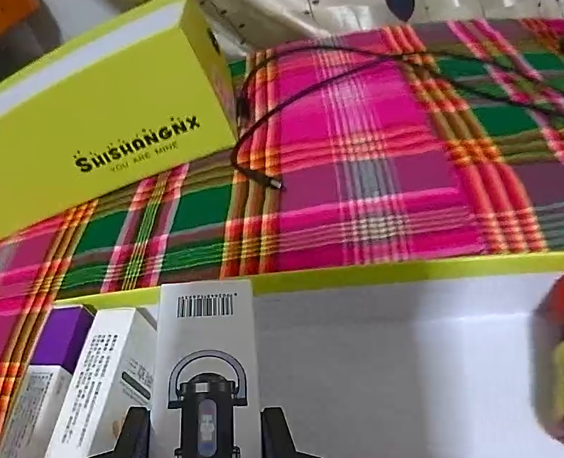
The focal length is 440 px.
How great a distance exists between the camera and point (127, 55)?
0.795 ft

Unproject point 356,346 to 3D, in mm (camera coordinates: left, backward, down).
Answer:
(-30, -166, 45)

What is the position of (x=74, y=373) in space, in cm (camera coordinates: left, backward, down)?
(8.1, -15.2, 5.6)

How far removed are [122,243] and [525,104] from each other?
282mm

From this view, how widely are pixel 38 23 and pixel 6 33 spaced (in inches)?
2.68

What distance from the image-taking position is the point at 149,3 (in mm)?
344

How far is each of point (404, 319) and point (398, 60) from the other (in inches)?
9.73

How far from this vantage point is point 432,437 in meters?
0.134

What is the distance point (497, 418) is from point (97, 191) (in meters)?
0.293

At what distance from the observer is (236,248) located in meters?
0.228

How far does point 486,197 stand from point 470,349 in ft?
0.295

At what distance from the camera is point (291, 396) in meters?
0.159

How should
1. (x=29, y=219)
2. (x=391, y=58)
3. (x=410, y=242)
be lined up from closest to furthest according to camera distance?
1. (x=410, y=242)
2. (x=29, y=219)
3. (x=391, y=58)

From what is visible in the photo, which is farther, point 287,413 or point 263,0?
point 263,0

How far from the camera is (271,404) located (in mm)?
158

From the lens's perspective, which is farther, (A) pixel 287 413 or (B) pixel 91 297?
(B) pixel 91 297

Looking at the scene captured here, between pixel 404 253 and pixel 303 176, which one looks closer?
pixel 404 253

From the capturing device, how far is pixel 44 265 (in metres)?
0.272

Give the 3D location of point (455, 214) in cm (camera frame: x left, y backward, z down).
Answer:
(-8.6, -20.7, -1.0)

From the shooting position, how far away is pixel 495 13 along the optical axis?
476 mm

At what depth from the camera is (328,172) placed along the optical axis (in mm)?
251

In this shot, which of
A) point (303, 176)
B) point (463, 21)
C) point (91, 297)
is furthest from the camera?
point (463, 21)

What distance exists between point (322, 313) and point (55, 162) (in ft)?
0.739
